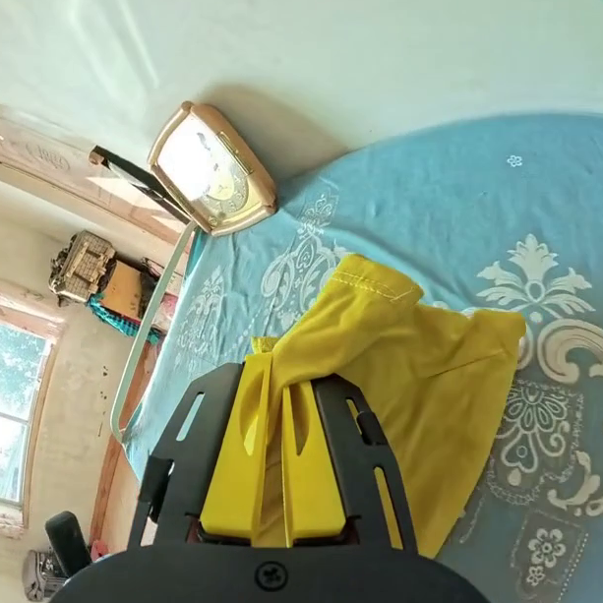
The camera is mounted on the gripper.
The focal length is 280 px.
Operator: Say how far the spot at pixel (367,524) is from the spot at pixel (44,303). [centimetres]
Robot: 335.8cm
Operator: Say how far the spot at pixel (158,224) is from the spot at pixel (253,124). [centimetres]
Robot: 134.8cm
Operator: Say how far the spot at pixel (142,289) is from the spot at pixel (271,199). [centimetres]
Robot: 212.7cm
